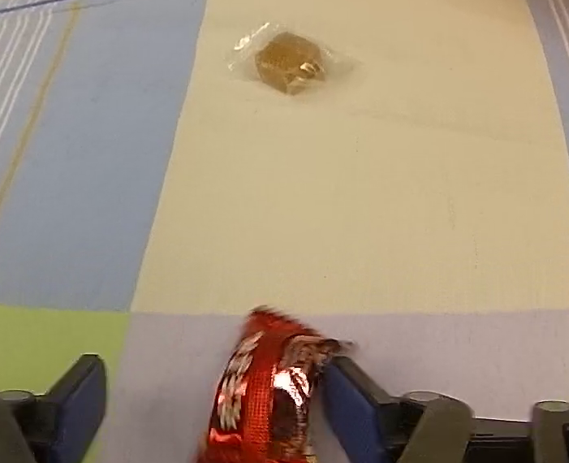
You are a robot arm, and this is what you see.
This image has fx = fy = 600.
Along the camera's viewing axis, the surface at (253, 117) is 23 centimeters out.
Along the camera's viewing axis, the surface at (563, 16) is 24 centimeters out.
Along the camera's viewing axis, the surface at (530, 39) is 23 centimeters out.
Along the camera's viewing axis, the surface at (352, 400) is 11 centimeters out.
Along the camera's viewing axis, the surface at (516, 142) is 21 centimeters out.
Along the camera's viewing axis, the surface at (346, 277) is 19 centimeters out.
